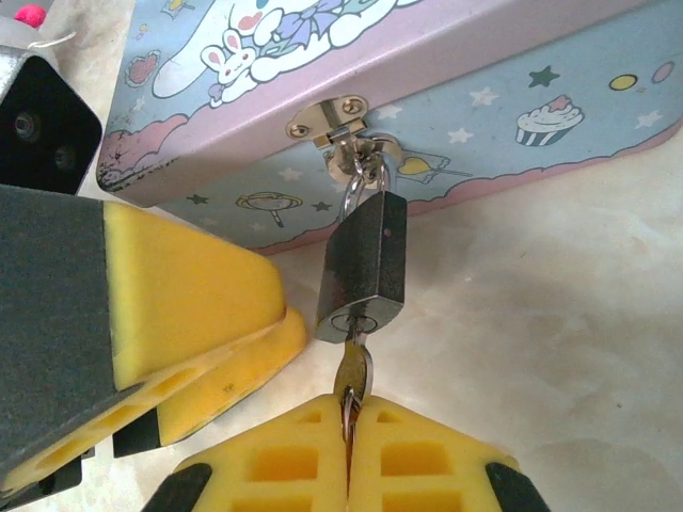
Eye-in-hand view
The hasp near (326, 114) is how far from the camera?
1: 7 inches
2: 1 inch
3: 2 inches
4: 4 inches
4
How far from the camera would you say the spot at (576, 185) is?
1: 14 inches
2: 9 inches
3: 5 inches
3
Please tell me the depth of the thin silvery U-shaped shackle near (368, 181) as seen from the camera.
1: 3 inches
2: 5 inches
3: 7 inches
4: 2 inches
2
